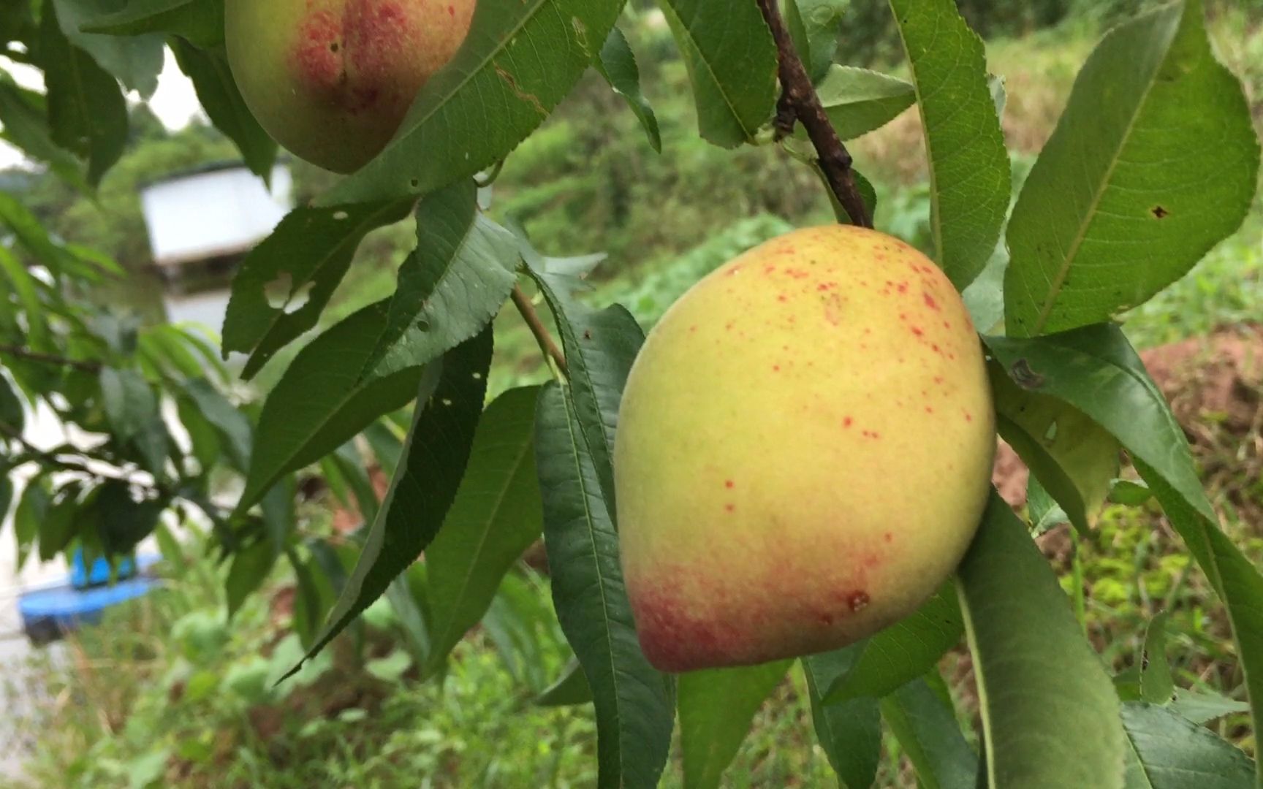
- nearest pick (the yellow and red peach near x=801, y=450, the small twig near x=538, y=329): The yellow and red peach.
- the small twig near x=538, y=329 real width: 0.3cm.
- the yellow and red peach near x=801, y=450 width (real): 5.6cm.
- camera range to the leaf with holes near x=419, y=482: 29.8cm.
- depth of the green leaf near x=596, y=603: 30.5cm.
